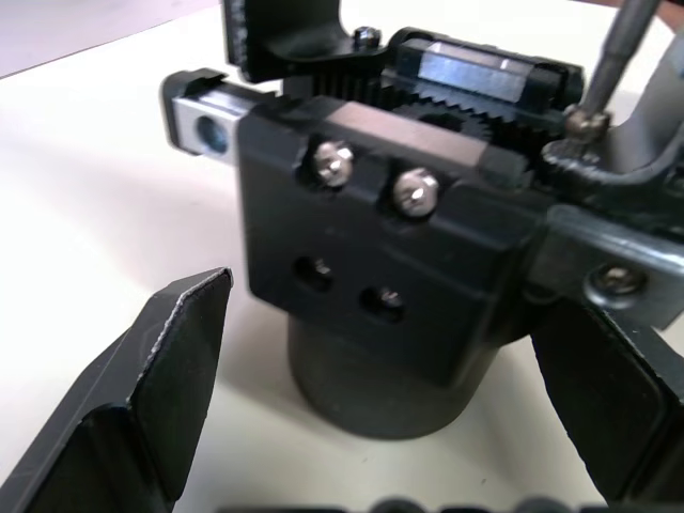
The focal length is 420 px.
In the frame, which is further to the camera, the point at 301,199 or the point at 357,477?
the point at 357,477

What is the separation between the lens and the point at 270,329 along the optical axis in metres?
0.107

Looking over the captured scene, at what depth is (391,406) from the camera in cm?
8.2

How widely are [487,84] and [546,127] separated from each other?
13mm

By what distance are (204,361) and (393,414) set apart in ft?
0.129

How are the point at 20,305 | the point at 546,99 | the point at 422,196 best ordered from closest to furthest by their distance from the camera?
the point at 422,196 < the point at 546,99 < the point at 20,305

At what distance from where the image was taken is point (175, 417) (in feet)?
0.224

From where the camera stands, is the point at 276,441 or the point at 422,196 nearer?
the point at 422,196

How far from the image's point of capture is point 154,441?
6.1 centimetres

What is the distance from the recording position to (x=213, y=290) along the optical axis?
88 mm

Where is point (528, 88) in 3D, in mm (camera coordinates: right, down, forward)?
(30, -27, 69)

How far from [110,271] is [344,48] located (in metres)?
0.087

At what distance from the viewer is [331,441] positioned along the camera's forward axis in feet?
0.286

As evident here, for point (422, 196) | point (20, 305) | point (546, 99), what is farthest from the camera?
point (20, 305)

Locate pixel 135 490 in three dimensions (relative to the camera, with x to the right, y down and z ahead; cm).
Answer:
(-3.0, 3.4, 6.0)

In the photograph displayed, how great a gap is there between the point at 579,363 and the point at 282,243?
5.7cm

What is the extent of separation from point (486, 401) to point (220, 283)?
0.067 m

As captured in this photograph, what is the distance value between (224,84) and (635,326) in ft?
0.252

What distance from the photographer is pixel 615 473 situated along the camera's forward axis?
2.55 inches

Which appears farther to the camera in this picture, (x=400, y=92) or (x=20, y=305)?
(x=20, y=305)

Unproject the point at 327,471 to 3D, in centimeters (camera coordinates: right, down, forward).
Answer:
(-0.3, 4.3, 8.3)

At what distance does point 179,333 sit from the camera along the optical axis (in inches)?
2.74

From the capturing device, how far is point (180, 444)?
0.070 m
